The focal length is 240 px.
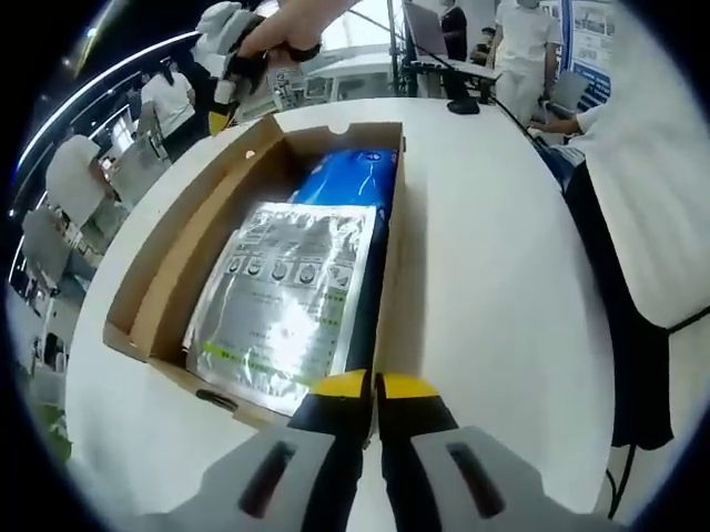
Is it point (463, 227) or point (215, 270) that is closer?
point (215, 270)

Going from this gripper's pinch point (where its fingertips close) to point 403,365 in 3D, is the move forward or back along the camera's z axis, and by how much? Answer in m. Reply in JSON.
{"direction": "forward", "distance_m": 0.053}

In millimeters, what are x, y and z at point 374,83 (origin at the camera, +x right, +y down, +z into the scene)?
(57, -1796, 1730)

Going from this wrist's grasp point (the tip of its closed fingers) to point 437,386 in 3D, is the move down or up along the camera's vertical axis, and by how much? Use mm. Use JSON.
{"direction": "down", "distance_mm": 41}

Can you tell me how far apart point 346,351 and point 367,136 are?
23.1 centimetres

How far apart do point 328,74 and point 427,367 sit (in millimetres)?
2222

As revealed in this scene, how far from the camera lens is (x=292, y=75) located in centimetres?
236.1

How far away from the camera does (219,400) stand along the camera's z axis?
0.095 meters

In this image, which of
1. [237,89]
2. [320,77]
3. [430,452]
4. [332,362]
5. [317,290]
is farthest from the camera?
[320,77]

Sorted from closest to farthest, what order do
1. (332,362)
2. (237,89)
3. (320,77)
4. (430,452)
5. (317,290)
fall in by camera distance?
(430,452)
(332,362)
(317,290)
(237,89)
(320,77)

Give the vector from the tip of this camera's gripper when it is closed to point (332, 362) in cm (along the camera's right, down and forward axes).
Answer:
(-1.8, 0.2, -0.1)

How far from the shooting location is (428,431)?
6.5 centimetres

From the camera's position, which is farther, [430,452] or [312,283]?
[312,283]

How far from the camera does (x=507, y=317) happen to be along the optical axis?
18.6cm

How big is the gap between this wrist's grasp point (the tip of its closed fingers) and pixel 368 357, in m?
0.009

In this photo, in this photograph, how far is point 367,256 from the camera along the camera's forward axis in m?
0.157

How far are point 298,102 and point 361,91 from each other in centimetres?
101.5

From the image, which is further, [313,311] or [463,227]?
[463,227]

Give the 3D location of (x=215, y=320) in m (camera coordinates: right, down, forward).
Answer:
(-0.109, 0.036, 0.139)

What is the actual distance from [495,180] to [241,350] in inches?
14.68

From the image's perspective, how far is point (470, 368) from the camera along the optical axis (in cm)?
16.7

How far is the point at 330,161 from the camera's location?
240mm

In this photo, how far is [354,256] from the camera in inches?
6.23

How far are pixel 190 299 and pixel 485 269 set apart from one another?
26.9 cm

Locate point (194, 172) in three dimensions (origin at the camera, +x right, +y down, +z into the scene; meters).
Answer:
(-0.492, -0.277, 0.485)

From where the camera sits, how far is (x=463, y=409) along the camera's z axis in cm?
14.9

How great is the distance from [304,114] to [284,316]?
666 millimetres
